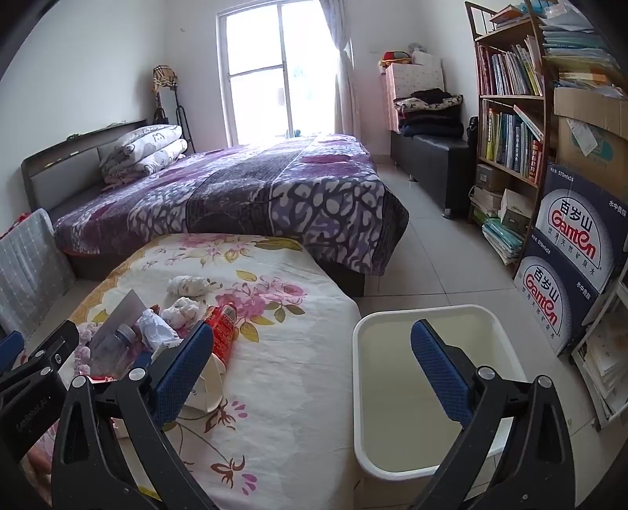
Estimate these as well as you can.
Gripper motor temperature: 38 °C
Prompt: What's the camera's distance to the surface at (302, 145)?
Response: About 1269 millimeters.

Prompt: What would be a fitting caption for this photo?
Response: Robot grippers in a cluttered bedroom

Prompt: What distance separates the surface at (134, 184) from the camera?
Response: About 1179 millimeters.

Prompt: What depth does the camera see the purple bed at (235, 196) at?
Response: About 605 millimeters.

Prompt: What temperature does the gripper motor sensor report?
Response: 38 °C

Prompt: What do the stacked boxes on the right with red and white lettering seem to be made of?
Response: They seem to be made of cardboard.

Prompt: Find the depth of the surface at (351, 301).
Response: About 365 millimeters.

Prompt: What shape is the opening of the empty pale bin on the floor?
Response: It is a rectangle with rounded corners.

